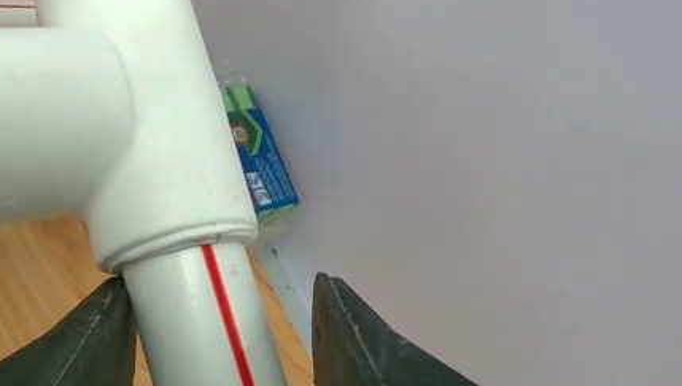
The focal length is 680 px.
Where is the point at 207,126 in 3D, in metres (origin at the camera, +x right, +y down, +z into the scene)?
(-0.026, -0.013, 0.129)

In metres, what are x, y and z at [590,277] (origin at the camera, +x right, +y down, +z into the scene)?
(0.158, 0.055, 0.473)

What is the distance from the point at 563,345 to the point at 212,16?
394mm

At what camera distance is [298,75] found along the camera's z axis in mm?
572

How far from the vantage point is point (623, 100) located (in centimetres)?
43.3

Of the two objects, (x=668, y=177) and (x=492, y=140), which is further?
(x=492, y=140)

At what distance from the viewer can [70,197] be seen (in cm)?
11.8

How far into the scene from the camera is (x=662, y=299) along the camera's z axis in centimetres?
45.0

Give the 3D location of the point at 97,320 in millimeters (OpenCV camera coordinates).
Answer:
(-41, 22, 110)

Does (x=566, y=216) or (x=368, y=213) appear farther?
(x=368, y=213)

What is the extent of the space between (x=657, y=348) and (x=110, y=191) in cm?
42.5

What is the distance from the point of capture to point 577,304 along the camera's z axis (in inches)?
18.98

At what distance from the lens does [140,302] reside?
122mm

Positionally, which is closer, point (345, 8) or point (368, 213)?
point (345, 8)

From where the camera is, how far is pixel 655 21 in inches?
16.25

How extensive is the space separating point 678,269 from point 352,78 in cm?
25.4

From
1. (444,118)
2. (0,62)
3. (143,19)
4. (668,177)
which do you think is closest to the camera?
(0,62)

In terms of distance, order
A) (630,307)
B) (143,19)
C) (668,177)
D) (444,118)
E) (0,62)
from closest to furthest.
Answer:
(0,62) < (143,19) < (668,177) < (630,307) < (444,118)

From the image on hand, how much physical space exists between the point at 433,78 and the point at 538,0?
0.284 feet

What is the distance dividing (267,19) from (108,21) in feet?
1.52

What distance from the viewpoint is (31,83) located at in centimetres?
11.1

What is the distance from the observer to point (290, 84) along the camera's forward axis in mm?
581

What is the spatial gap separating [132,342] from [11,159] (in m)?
0.05
